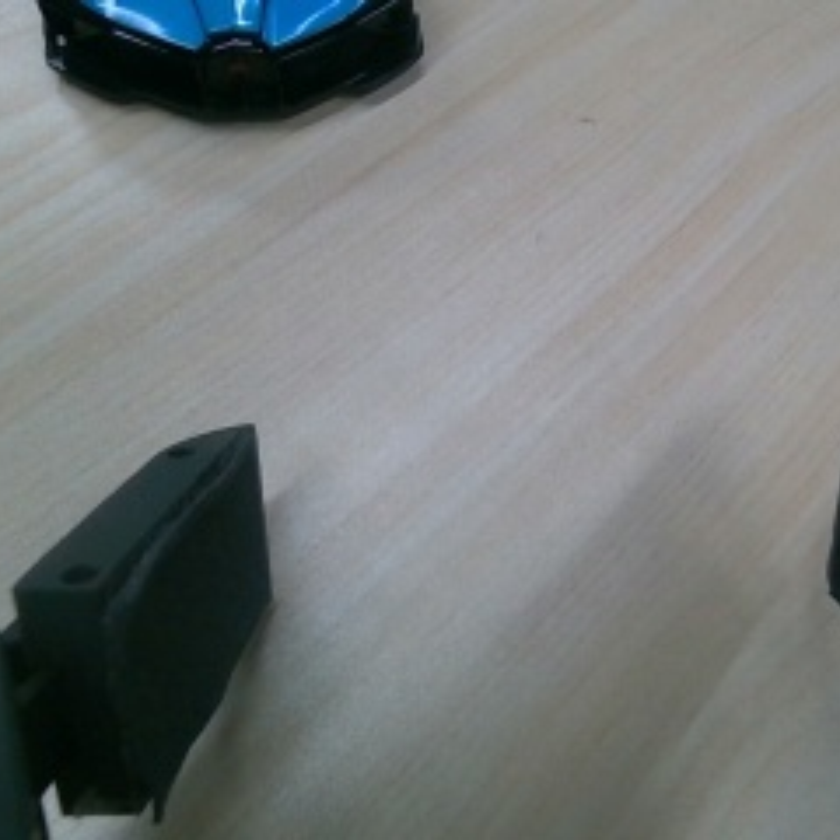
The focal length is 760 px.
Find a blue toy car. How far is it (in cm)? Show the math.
Pixel: (204, 57)
Endpoints: (47, 59), (418, 59)
Apparent size = 418 - 47 = 371 px
Real size: about 6.6 cm
Depth = focal length * real size / apparent size = 760 * 6.6 / 371 = 13.5 cm
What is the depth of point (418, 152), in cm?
14.3
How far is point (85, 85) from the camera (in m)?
0.14
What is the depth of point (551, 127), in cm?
15.0
